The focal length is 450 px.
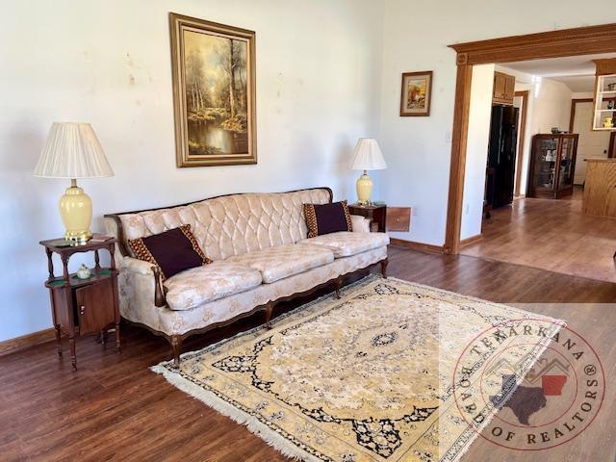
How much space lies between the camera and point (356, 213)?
4.91 m

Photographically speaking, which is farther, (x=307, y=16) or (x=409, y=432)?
(x=307, y=16)

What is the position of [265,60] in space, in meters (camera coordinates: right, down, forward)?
(-0.41, -1.63, 4.31)

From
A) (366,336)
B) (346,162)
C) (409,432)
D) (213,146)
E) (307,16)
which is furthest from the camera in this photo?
(346,162)

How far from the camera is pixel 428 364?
2.80m

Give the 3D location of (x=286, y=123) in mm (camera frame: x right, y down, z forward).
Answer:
(-223, -1106, 4660)

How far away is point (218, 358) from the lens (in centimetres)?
287

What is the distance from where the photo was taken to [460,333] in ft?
10.6

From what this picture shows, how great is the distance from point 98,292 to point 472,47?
14.8 ft

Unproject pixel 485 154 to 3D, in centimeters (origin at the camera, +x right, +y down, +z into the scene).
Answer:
(237, -102, 603)

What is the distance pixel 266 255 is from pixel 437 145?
291 centimetres

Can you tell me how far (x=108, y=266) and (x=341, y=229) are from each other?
7.05 feet

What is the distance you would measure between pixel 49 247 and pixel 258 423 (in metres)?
1.65

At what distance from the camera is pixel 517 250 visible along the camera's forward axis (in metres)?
5.60

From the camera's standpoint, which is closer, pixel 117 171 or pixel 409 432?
pixel 409 432

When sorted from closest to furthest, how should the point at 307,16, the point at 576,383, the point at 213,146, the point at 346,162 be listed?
1. the point at 576,383
2. the point at 213,146
3. the point at 307,16
4. the point at 346,162

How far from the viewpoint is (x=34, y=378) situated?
2.67m

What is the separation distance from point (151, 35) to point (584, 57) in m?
6.59

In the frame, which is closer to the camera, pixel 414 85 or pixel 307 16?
pixel 307 16

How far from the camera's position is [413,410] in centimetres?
233

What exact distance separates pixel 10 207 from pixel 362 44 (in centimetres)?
415

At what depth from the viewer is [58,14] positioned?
294 centimetres

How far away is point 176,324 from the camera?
2762mm
